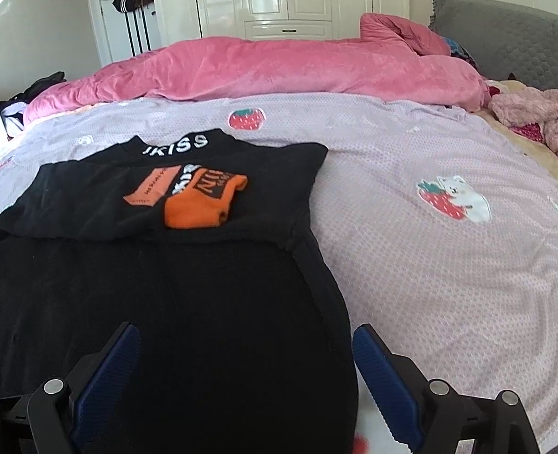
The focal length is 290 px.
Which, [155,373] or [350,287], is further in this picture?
[350,287]

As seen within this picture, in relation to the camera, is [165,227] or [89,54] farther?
[89,54]

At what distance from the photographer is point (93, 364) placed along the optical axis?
6.9cm

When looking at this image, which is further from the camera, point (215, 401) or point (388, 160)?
point (388, 160)

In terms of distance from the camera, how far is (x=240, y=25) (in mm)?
2151

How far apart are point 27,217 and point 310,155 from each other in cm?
34.3

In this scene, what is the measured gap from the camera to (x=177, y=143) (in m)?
0.36

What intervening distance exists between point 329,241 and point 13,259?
308mm

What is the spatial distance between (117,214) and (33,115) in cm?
104.1

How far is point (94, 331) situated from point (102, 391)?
10.8 cm

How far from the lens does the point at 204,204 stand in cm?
24.2

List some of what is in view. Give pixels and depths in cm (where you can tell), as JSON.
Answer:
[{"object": "grey headboard", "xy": [529, 41]}, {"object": "pink duvet", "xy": [272, 69], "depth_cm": 49.6}]

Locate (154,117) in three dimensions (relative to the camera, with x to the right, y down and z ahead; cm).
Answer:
(-23.4, -21.7, 48.9)

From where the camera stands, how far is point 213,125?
1.422 ft

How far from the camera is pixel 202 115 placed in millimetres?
469

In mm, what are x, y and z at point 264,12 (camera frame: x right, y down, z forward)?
(-64, -1961, 2078)

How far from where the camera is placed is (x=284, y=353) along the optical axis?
5.65 inches

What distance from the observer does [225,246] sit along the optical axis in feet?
0.70
